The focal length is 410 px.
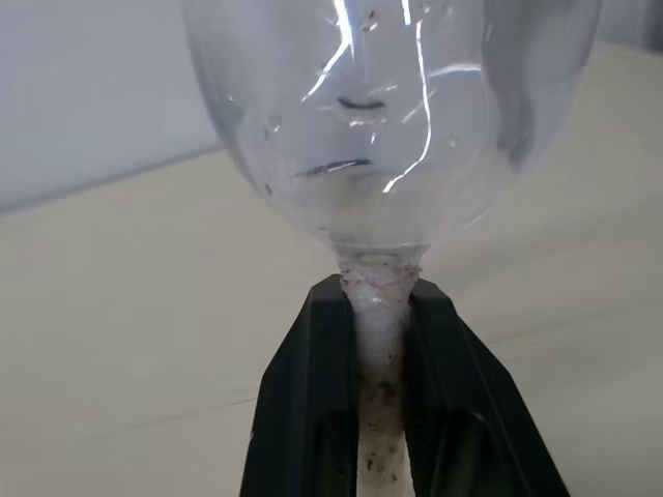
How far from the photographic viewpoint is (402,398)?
0.076 m

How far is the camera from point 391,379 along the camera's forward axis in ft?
0.245

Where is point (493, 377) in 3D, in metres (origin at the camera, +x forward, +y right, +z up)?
(0.065, 0.027, -0.020)

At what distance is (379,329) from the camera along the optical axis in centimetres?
7.4

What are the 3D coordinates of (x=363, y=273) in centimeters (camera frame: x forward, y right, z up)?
(7.7, 0.7, -0.5)

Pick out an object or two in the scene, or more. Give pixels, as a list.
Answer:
- clear wine glass (383, 115)

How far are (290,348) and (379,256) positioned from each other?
0.025 metres

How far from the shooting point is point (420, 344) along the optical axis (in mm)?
68

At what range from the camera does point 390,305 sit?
7.5 cm

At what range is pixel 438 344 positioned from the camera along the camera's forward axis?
6.7 cm

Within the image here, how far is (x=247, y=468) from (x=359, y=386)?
0.026 m

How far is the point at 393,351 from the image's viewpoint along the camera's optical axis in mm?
74

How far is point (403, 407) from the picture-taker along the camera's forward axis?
76 mm
